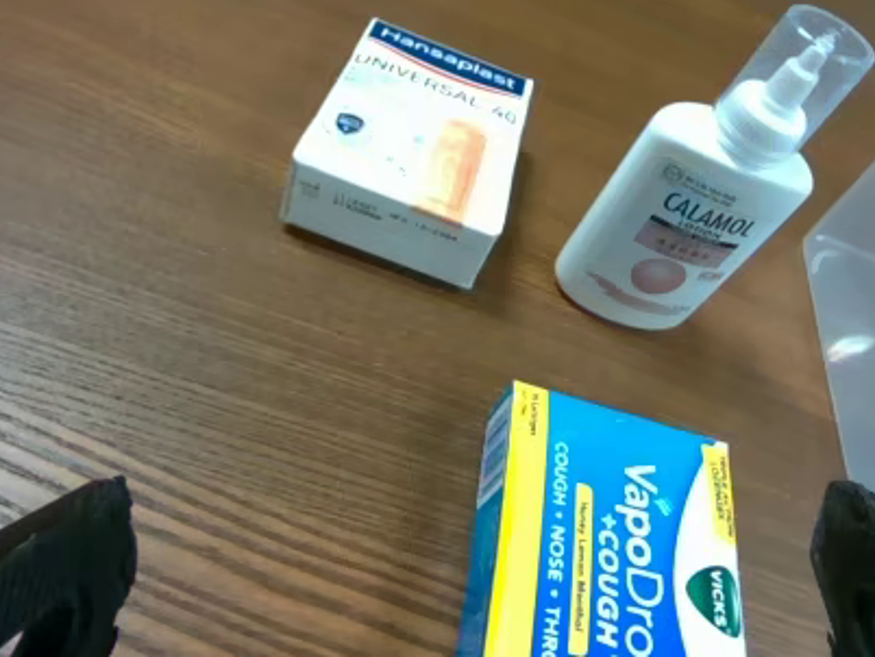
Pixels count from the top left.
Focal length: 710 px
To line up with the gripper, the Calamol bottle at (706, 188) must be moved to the left in this image.
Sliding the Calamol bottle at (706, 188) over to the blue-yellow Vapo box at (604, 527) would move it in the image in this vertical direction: down.
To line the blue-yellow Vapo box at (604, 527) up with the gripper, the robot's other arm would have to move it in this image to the left.
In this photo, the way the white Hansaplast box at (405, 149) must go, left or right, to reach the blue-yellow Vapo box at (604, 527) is right.
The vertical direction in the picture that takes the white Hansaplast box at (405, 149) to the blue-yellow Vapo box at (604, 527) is down.
